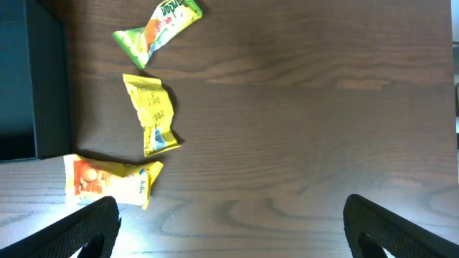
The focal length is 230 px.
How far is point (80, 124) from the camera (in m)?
0.315
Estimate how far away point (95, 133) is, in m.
0.319
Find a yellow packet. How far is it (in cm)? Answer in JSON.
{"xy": [147, 92], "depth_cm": 30.5}
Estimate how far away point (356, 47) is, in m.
0.414
